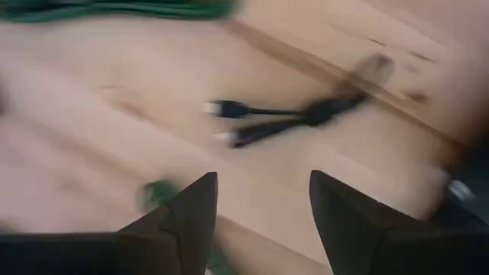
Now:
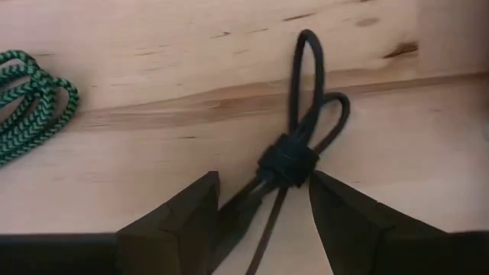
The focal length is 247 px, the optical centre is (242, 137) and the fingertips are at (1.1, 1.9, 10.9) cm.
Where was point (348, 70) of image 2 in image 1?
[382, 88]
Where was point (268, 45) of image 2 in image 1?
[352, 47]
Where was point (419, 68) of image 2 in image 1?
[418, 112]
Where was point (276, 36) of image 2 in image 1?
[360, 45]
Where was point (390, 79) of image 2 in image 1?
[399, 107]
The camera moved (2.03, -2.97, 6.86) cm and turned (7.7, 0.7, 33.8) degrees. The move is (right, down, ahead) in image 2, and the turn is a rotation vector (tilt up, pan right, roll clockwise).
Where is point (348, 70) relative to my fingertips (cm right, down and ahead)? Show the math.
In image 1: (382, 88)
Lens distortion: small, but the point shifts too little to triangulate reliably
Estimated depth ≈ 9.7 cm
Right of the camera = (x − centre x) × depth ÷ focal length = (348 − 242) × 9.7 ÷ 247 = 4.2 cm
Down from the camera = (y − centre y) × depth ÷ focal length = (70 − 137) × 9.7 ÷ 247 = -2.6 cm
Offset = (right, down, depth) − fingertips = (4.2, -2.6, 9.7) − (1.1, 1.9, 10.9) = (3.1, -4.5, -1.2) cm
Between the fingers? no
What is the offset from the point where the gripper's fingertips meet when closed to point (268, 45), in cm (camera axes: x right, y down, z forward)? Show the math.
In image 1: (352, 47)
Lens distortion: small
Without the rotation = (352, 47) rotated by (-7.7, -0.7, -33.8) degrees = (287, 40)
Disparity in x = 287 − 268 = 19 px
Pixels from centre = 287 − 242 = 45 px
Depth = (focal length × move right − pixels from centre × move ahead) ÷ disparity = (247 × 2.03 − 45 × 6.86) ÷ 19 = (501.41 − 308.7) ÷ 19 = 192.71 ÷ 19 = 10.1 cm
Right of the camera = (x − centre x) × depth ÷ focal length = (268 − 242) × 10.1 ÷ 247 = 1.1 cm
Down from the camera = (y − centre y) × depth ÷ focal length = (45 − 137) × 10.1 ÷ 247 = -3.8 cm
Offset = (right, down, depth) − fingertips = (1.1, -3.8, 10.1) − (1.1, 1.9, 10.9) = (0.0, -5.7, -0.8) cm
Between the fingers? no
